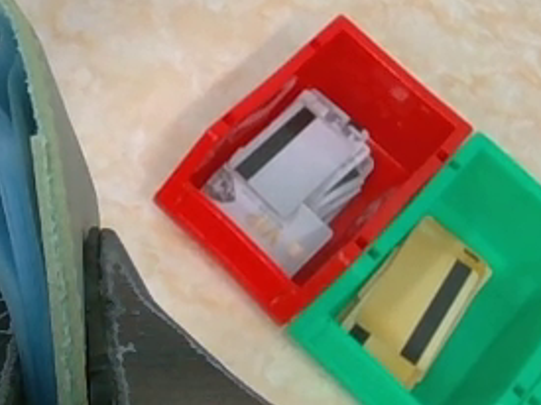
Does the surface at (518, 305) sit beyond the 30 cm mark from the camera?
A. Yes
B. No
A
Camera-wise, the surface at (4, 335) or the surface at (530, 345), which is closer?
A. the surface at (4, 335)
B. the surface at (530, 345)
A
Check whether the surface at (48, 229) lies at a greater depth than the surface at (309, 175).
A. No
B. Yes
A
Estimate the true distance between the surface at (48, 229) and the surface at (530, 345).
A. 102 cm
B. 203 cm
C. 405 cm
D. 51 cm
D
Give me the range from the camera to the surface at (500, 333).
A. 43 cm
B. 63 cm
B
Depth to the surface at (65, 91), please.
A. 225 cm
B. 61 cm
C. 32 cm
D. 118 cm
B
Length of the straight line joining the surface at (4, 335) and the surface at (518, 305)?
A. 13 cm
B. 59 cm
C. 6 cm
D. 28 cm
B
